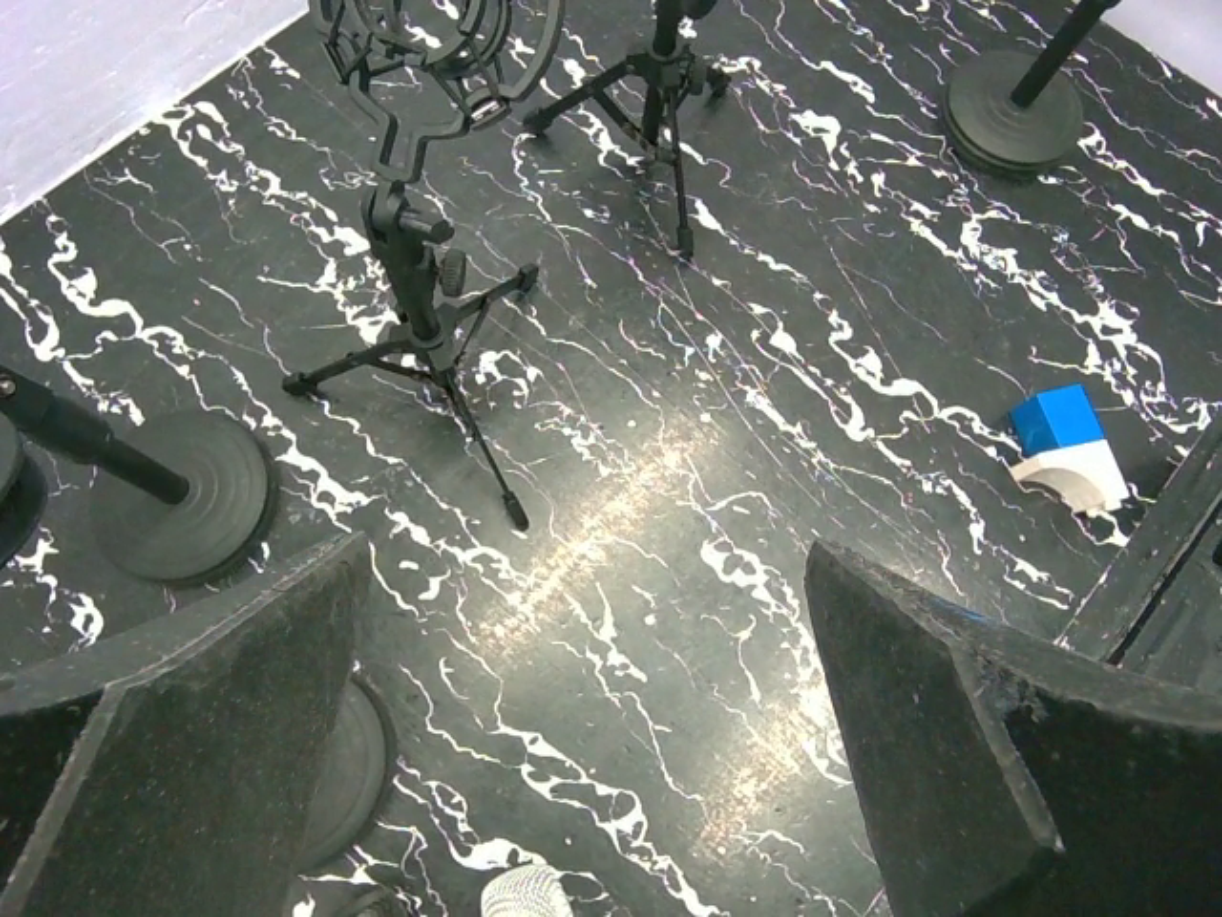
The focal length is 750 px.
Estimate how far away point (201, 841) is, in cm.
8.7
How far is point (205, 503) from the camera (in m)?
0.445
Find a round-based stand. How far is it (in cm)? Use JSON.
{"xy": [1012, 142], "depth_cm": 55.6}
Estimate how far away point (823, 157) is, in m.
0.561
